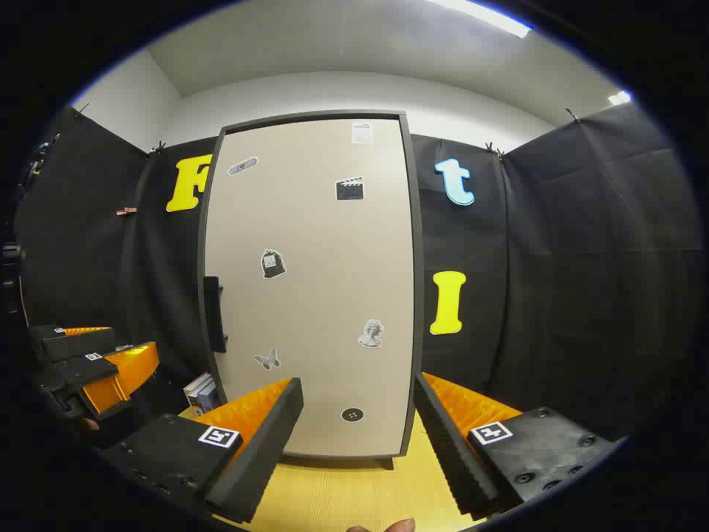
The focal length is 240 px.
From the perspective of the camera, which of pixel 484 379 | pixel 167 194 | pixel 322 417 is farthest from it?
pixel 484 379

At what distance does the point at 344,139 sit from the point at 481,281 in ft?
2.541

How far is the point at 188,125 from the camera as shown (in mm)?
746

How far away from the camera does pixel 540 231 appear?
680mm

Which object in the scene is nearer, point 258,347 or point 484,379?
point 258,347

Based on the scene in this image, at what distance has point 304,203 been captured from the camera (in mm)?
317

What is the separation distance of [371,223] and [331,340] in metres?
0.189

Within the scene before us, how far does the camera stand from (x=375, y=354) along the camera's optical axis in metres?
0.307

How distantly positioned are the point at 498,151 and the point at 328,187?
109.4 cm

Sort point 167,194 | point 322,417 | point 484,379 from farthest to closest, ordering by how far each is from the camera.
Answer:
1. point 484,379
2. point 167,194
3. point 322,417

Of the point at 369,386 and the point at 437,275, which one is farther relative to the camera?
the point at 437,275

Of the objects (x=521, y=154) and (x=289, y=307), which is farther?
(x=521, y=154)

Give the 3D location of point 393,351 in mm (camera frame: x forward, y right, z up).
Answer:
(306, 54, -134)

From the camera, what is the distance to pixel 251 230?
31.6 centimetres

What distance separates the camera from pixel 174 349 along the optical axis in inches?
27.17

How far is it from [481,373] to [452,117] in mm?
1388

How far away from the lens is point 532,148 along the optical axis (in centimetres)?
66.5

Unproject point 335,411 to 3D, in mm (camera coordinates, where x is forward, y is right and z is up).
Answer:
(303, -29, -256)

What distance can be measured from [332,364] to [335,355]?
0.059ft

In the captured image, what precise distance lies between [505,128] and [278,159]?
1375 mm

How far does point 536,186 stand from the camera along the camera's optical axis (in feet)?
2.247

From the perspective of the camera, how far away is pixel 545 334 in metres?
0.606

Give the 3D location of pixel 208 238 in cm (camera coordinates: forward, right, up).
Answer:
(31.7, -22.7, 5.0)
